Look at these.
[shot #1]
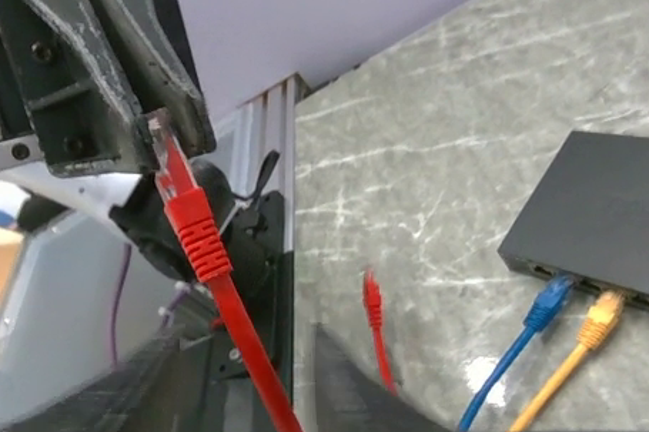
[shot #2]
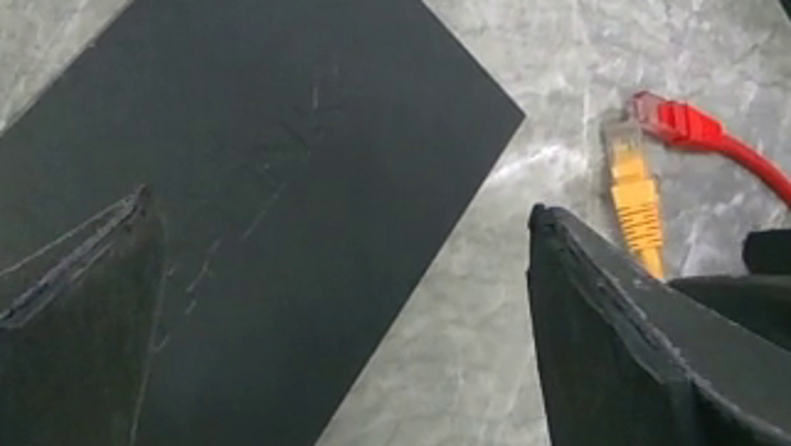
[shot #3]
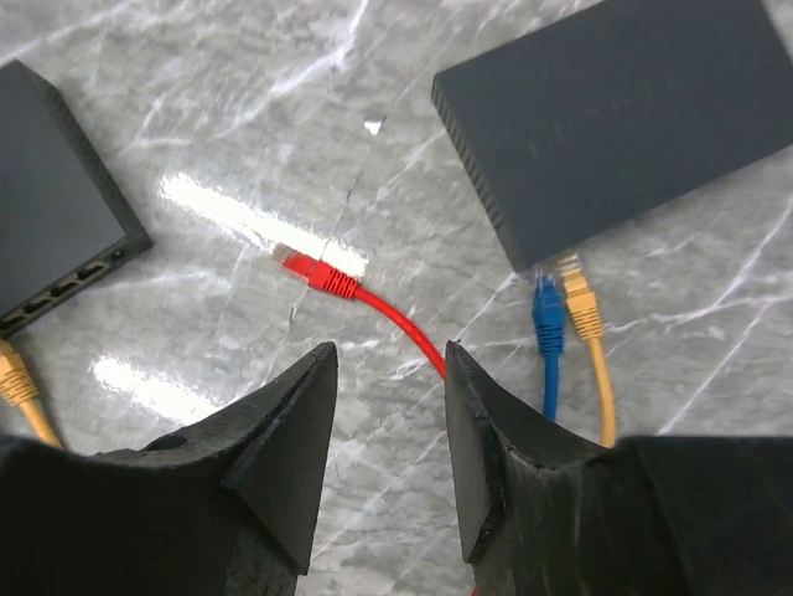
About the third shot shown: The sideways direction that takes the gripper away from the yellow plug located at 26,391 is right.
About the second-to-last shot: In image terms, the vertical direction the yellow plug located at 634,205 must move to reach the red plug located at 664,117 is up.
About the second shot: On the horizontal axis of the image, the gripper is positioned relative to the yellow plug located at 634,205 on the left.
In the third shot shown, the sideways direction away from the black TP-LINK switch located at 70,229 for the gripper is right.
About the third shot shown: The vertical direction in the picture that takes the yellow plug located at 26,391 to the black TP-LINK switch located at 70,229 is up.
